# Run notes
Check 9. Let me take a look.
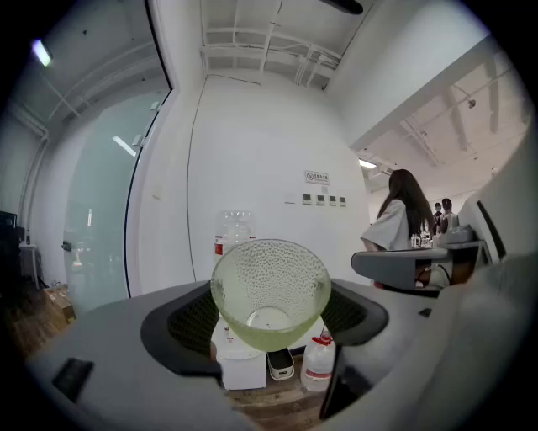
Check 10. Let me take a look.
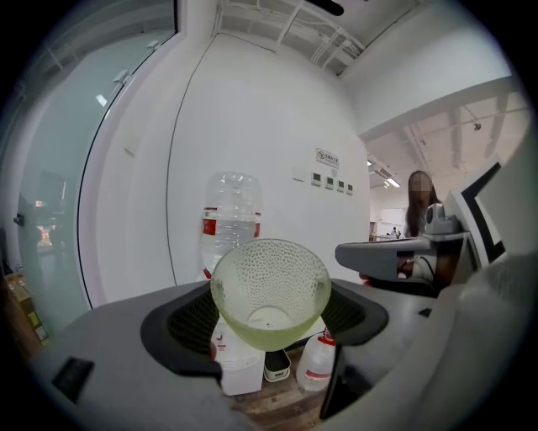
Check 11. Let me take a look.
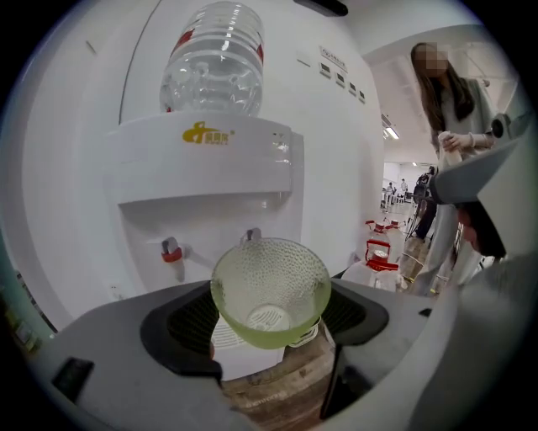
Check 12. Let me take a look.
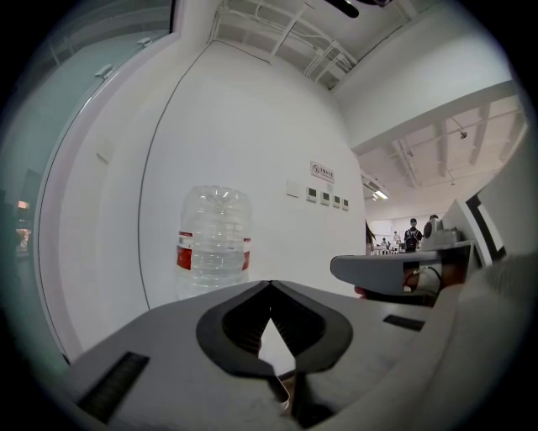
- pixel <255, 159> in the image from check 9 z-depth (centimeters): 101.7
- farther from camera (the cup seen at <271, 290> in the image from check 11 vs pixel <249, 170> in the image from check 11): pixel <249, 170> in the image from check 11
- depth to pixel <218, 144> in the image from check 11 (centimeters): 14.0
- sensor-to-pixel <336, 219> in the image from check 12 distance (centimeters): 92.5
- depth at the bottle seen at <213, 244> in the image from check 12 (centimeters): 33.2
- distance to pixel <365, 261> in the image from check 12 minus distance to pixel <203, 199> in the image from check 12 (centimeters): -25.6
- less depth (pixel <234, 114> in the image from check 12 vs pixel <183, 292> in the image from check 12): pixel <183, 292> in the image from check 12
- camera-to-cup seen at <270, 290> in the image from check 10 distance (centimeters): 10.9
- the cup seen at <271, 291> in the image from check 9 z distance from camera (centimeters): 11.7
